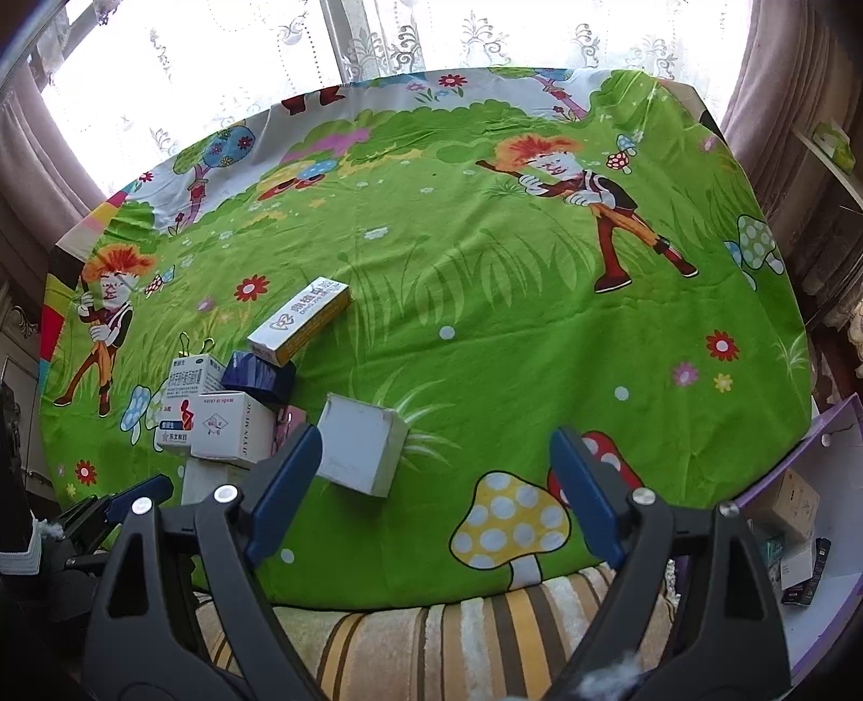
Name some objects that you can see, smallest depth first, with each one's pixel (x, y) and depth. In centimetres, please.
white box: [363, 442], 15.6 cm
white box: [234, 428], 15.9 cm
white box: [189, 377], 18.2 cm
pink box: [288, 418], 18.9 cm
white box: [276, 339], 19.0 cm
dark blue box: [267, 383], 19.1 cm

